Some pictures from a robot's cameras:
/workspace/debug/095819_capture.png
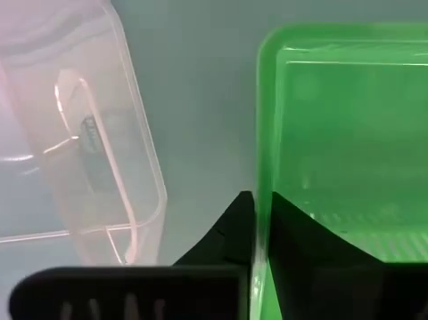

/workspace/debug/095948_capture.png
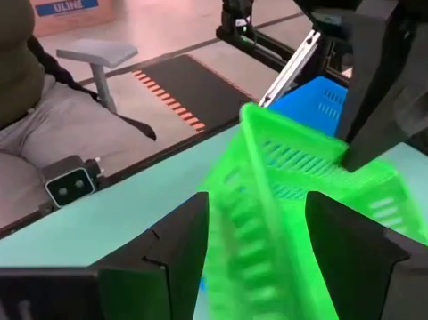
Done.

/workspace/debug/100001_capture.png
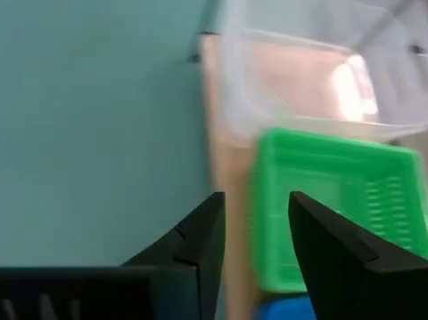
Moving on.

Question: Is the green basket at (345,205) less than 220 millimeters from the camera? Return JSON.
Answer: {"answer": false}

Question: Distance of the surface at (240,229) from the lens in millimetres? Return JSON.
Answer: {"answer_mm": 249}

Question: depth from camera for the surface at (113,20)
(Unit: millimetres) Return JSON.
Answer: {"answer_mm": 332}

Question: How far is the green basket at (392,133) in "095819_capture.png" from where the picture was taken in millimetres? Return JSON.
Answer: {"answer_mm": 125}

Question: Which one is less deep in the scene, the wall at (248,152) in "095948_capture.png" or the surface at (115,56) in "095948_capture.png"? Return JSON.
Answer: {"answer": "wall at (248,152) in \"095948_capture.png\""}

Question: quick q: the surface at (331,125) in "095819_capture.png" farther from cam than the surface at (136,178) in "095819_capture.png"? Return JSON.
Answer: {"answer": false}

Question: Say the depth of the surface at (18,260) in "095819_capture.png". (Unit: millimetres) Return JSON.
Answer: {"answer_mm": 173}

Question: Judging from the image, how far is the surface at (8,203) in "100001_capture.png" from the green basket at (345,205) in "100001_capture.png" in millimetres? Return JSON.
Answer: {"answer_mm": 305}

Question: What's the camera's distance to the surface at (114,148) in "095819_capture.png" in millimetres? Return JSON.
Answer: {"answer_mm": 140}

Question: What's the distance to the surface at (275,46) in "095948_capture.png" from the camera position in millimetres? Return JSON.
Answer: {"answer_mm": 638}

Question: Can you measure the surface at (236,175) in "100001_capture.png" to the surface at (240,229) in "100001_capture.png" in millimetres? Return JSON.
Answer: {"answer_mm": 49}

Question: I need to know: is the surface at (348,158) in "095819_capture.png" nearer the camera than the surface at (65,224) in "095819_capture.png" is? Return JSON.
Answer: {"answer": true}

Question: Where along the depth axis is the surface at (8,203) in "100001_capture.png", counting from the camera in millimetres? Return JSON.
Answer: {"answer_mm": 251}

